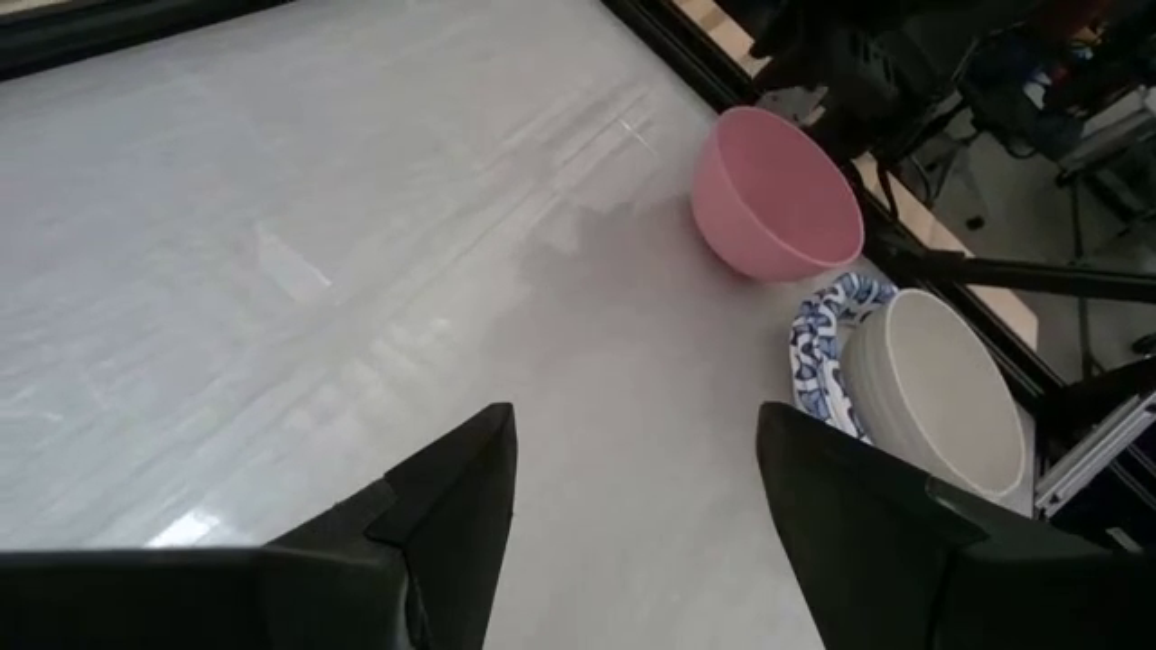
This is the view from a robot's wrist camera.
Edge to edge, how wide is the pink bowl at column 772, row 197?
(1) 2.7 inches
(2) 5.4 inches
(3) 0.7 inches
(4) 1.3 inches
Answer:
(2)
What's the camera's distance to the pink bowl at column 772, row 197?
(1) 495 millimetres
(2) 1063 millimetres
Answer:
(1)
